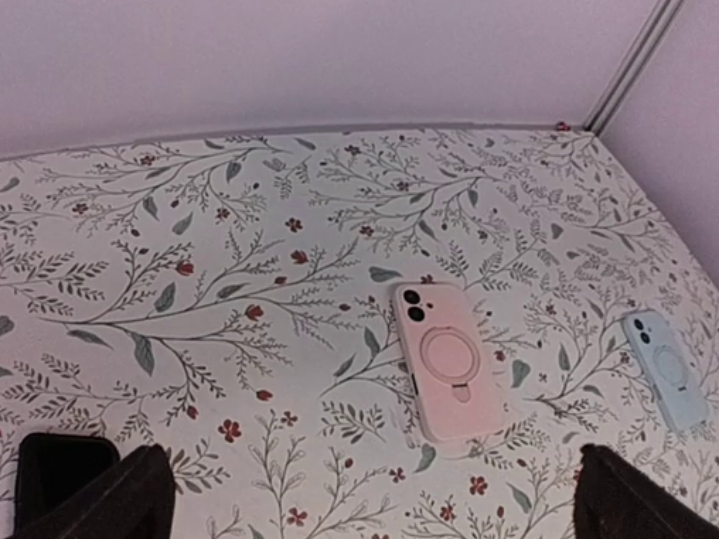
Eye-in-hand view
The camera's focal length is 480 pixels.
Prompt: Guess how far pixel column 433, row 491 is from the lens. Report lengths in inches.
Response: Approximately 14 inches.

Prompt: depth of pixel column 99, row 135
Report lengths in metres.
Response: Around 0.47 metres.

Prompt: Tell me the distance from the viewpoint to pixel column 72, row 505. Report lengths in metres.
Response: I'd estimate 0.07 metres.

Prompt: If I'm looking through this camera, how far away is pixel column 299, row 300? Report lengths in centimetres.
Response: The depth is 42 centimetres.

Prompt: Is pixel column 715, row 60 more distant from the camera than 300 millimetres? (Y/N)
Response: Y.

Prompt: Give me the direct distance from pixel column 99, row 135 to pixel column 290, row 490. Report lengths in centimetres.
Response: Just about 42 centimetres.

